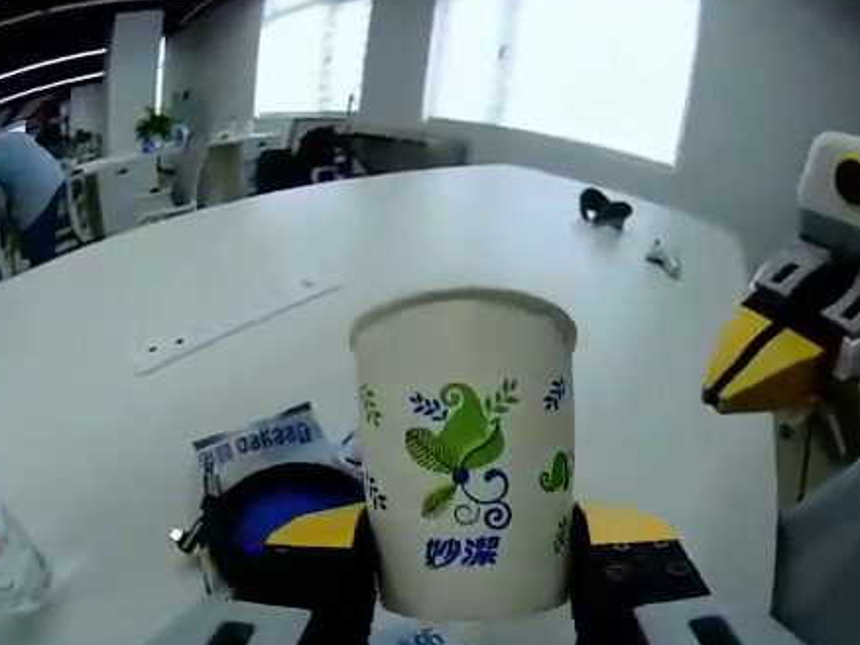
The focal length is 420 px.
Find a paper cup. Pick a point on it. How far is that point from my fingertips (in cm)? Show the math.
Where the fingertips would meet: pixel (451, 493), depth: about 12.4 cm
Paper cup: pixel (463, 370), depth: about 9.8 cm
Forward = object depth - fingertip depth = 9.8 - 12.4 = -2.6 cm
Right of the fingertips: about 0.4 cm
Down from the fingertips: about -4.2 cm
Distance = sqrt(forward^2 + right^2 + down^2) = sqrt((-2.6)^2 + 0.4^2 + (-4.2)^2) = 5.0 cm
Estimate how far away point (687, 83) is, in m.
1.683
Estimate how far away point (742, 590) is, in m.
0.205
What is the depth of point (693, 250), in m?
1.011
